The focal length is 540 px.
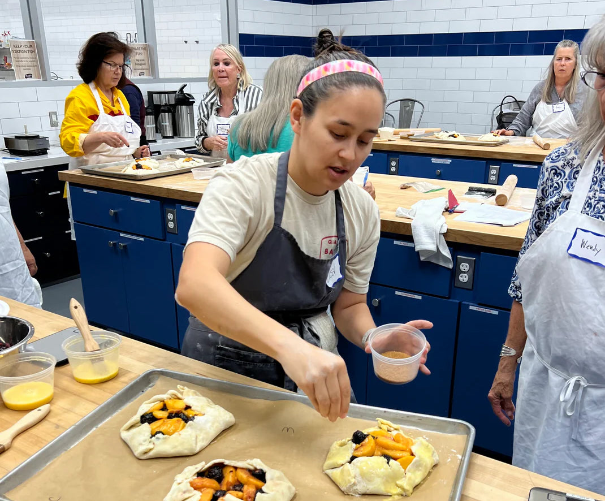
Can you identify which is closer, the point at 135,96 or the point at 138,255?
the point at 138,255

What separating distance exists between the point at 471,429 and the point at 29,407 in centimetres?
96

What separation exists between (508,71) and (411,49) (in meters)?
1.32

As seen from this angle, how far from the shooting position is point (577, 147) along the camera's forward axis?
1395mm

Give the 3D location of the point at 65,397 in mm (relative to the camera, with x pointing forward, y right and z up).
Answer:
(1242, -544, -337)

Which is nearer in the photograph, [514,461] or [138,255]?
[514,461]

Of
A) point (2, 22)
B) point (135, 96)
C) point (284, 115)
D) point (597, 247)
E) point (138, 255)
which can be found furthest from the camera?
point (2, 22)

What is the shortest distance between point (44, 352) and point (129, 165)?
240 centimetres

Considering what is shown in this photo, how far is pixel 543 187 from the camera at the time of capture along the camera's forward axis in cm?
146

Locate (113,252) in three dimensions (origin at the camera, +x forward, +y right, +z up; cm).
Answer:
(350, -122, -1)

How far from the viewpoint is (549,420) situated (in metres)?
1.45

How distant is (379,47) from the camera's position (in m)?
7.45

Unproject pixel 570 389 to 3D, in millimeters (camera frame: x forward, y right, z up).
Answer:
(1360, 676, -351)

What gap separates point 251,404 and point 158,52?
19.6 ft

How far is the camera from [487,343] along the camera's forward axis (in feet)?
7.69

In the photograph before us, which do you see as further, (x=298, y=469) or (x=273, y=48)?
(x=273, y=48)

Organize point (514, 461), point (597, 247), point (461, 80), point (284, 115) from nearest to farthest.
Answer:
point (597, 247)
point (514, 461)
point (284, 115)
point (461, 80)

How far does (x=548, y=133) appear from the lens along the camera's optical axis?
17.6ft

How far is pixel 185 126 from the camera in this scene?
5660 mm

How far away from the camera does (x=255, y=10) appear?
691 centimetres

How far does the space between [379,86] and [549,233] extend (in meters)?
0.58

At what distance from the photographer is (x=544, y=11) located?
6.23 m

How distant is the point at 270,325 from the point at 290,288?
39 centimetres
